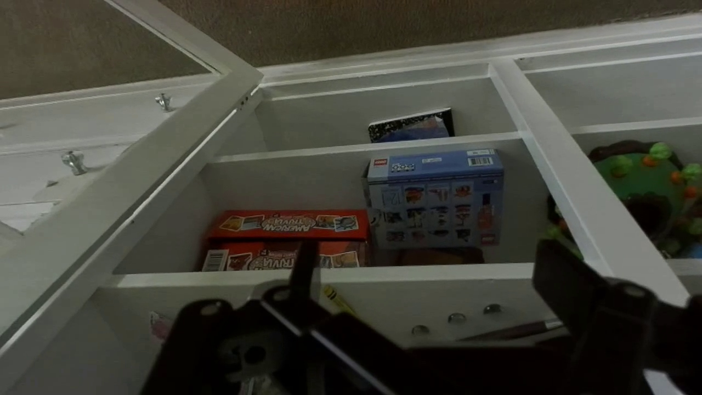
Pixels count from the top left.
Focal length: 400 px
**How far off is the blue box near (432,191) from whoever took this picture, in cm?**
Estimated at 58.2 centimetres.

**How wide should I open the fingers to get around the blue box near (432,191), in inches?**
I'd estimate 7.6 inches.

